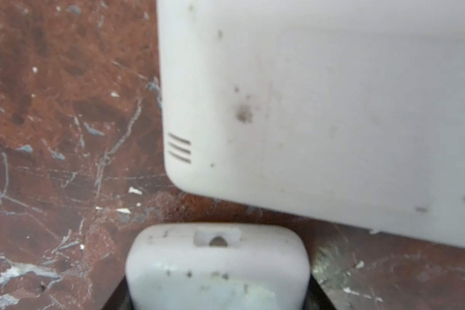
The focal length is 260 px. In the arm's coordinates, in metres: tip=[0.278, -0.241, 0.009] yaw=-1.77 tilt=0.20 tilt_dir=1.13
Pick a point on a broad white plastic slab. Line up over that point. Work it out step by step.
Broad white plastic slab: pixel (218, 299)
Spot straight below the gripper: (221, 288)
Error right in the picture ≈ 0.001 m
Error up in the picture ≈ 0.014 m, after correcting for the viewing angle (in raw pixels, the point is below the landing spot)
Picture right, in the arm's axes = (cos(yaw), sin(yaw)) = (cos(-1.77), sin(-1.77)) = (-0.198, -0.980)
Picture up, in the arm's axes = (-sin(yaw), cos(yaw)) = (0.980, -0.198)
Move = error right × picture right + error up × picture up = 0.001 × (-0.198, -0.980) + 0.014 × (0.980, -0.198) = (0.014, -0.004) m
Goal = tip + move = (0.278, -0.241) + (0.014, -0.004) = (0.292, -0.245) m
Distance to move = √(0.014² + (-0.004)²) = 0.015 m
Already lined up (within 0.02 m)? 0.015 < 0.02, so yes
